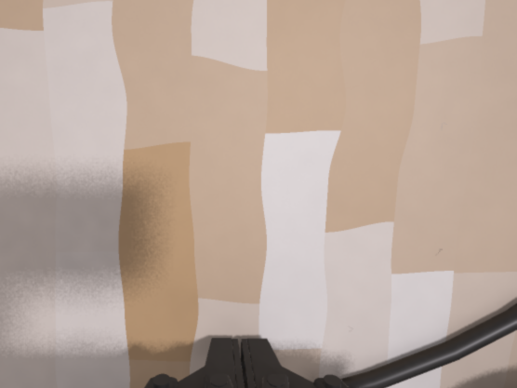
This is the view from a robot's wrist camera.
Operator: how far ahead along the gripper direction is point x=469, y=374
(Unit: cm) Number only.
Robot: 0.6
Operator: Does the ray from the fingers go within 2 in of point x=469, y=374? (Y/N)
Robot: N
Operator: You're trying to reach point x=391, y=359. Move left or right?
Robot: right
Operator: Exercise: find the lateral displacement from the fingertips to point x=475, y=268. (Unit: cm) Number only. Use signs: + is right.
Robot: 8.3
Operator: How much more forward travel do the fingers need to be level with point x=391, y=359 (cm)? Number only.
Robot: 0.5
